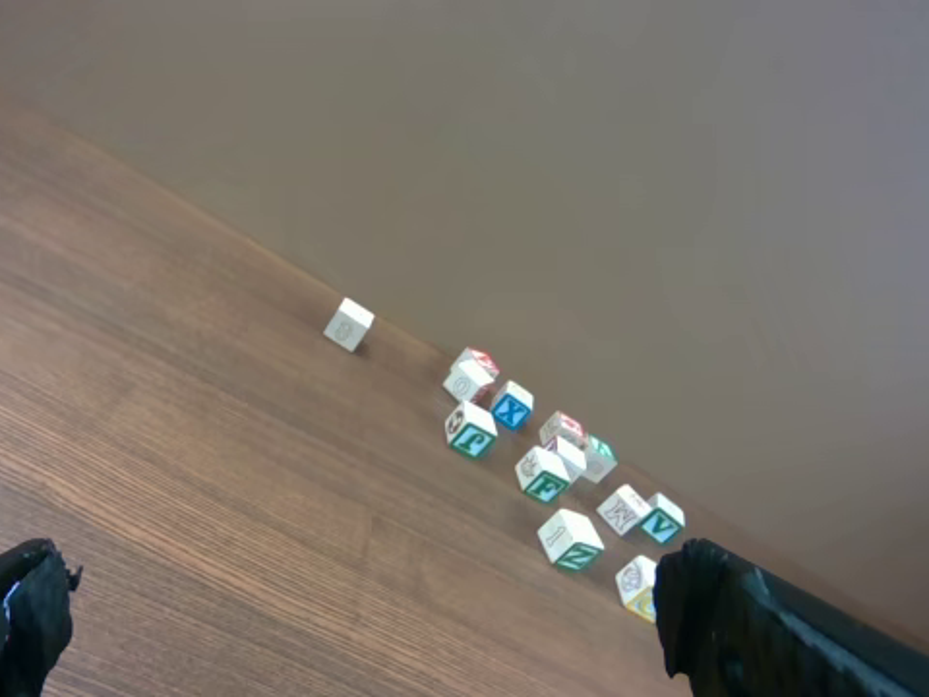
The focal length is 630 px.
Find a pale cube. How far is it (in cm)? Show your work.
Location: (635, 577)
Edge pixels: (635, 614), (637, 556)
Apparent size = √((637 − 635)² + (614 − 556)²) = 58 px
Real size ≈ 4.2 cm
Distance = focal length × real size / apparent size = 630 × 4.2 / 58 = 45.6 cm
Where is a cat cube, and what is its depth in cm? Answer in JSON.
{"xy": [347, 328], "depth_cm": 53.6}
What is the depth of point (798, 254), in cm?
58.3
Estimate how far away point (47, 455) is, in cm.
29.5
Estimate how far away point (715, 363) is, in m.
0.637
